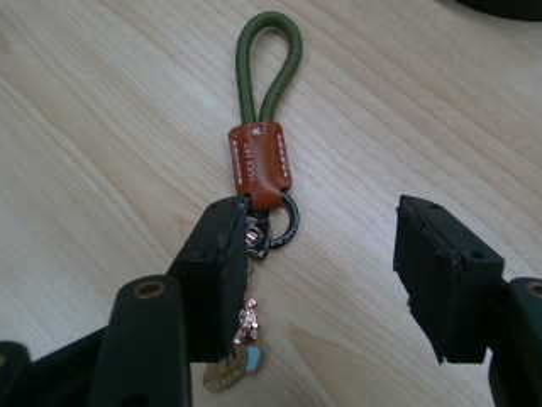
Depth reading at the keychain at (266, 165)? No need to be exact. Say it as you would aloud.

one hundred sixty-five millimetres

Depth reading at the spot at pixel (22, 190)? No need to be exact. Say it as you would aloud.

one hundred eighty-five millimetres

Depth reading at the spot at pixel (403, 161)? No need to be exact. Say it as you would aloud.

one hundred seventy-two millimetres

Depth reading at the spot at pixel (26, 87)? No need to be exact. Say it as you would aloud.

one hundred ninety-nine millimetres

